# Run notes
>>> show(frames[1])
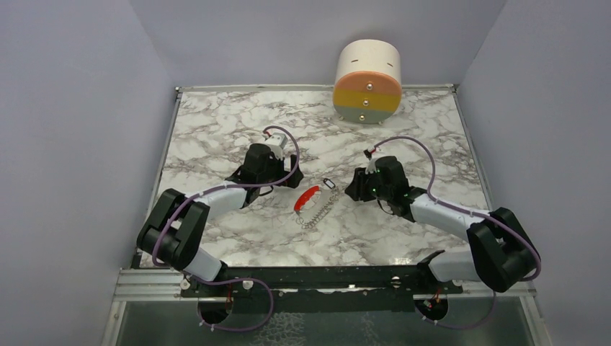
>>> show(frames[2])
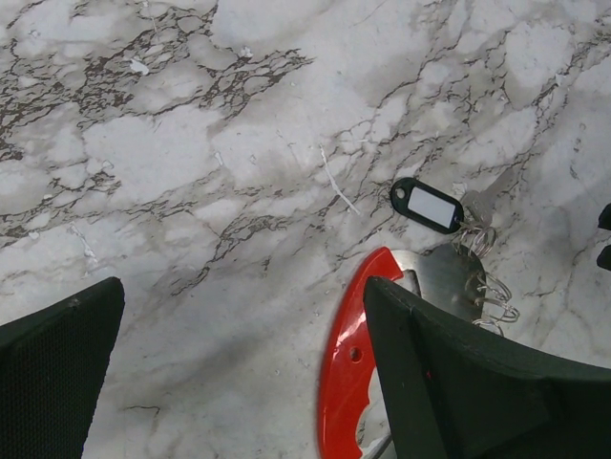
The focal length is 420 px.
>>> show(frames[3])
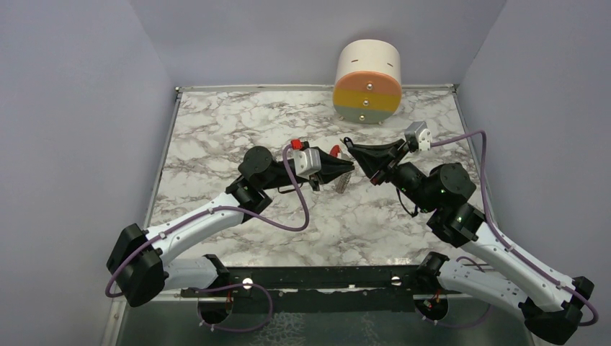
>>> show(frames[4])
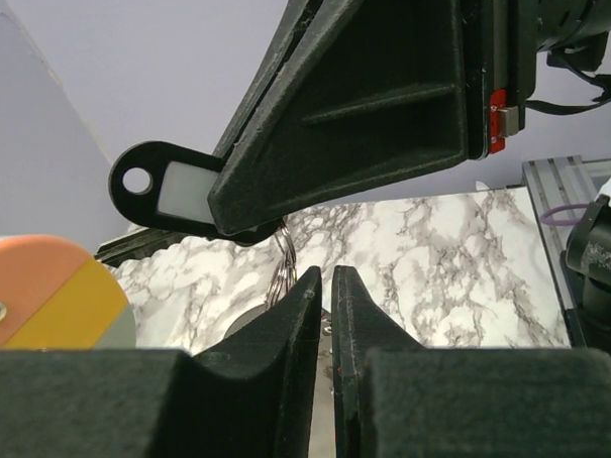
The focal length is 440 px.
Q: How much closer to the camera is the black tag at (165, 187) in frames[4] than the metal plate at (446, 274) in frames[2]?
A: 0.125 meters
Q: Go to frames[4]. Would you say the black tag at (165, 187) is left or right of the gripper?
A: Left
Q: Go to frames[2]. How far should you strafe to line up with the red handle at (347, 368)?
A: Right by 0.050 meters
